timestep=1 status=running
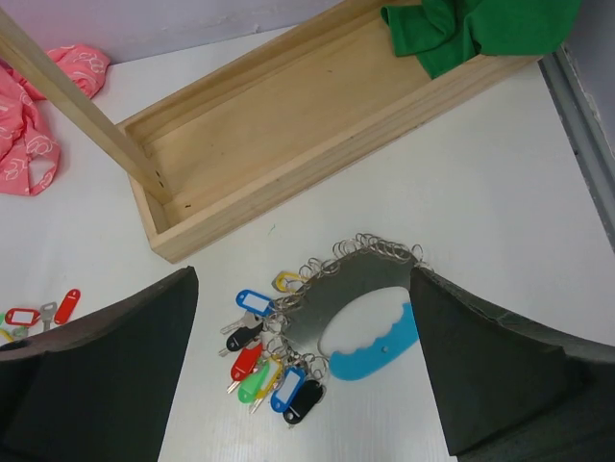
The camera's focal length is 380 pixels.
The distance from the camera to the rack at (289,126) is fifty-four centimetres.
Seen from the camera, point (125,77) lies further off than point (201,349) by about twenty-six centimetres.
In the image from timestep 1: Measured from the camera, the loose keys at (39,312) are fifty centimetres away.
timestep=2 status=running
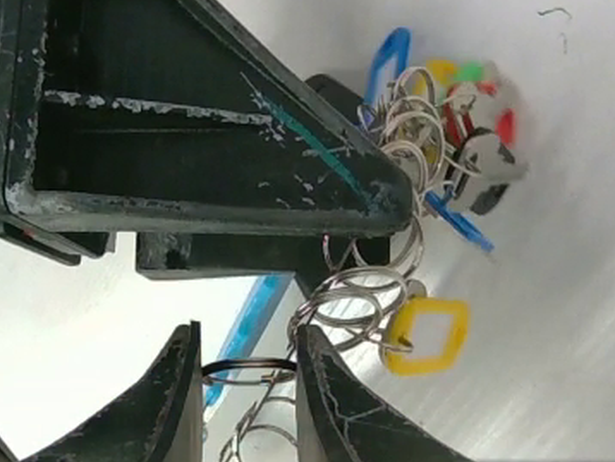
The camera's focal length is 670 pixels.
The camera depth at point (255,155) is fifteen centimetres.
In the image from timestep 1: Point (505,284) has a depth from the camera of thirty-nine centimetres.
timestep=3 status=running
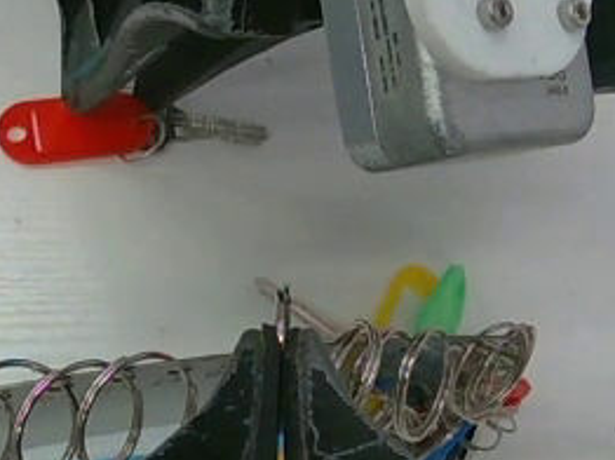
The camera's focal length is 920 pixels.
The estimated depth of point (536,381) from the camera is thirty-one centimetres.
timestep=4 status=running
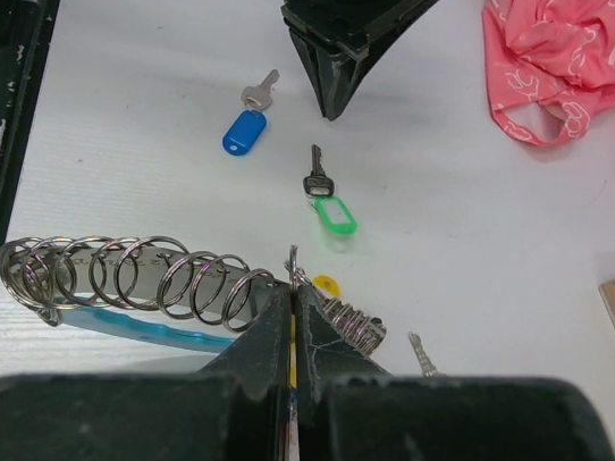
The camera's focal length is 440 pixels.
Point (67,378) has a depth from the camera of three centimetres.
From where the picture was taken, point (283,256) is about thirty-one centimetres away.
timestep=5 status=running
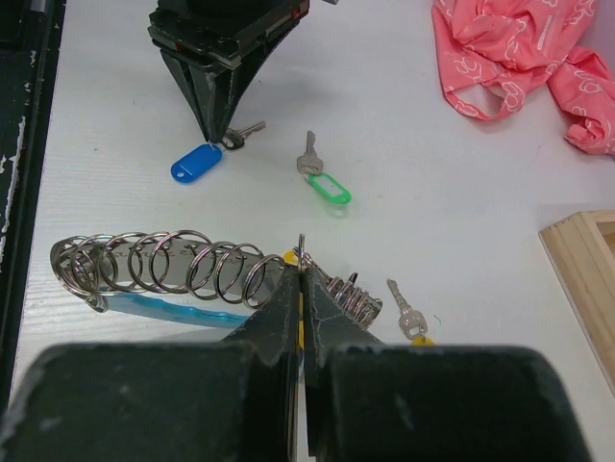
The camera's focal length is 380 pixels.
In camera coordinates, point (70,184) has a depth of twenty-seven centimetres.
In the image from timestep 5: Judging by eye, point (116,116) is thirty-one centimetres from the camera.
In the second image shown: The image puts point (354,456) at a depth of eight centimetres.
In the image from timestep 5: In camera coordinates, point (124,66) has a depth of thirty-three centimetres.
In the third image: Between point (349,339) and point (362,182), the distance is seven centimetres.
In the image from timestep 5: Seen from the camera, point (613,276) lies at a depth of thirty-five centimetres.
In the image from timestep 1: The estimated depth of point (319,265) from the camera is forty-four centimetres.
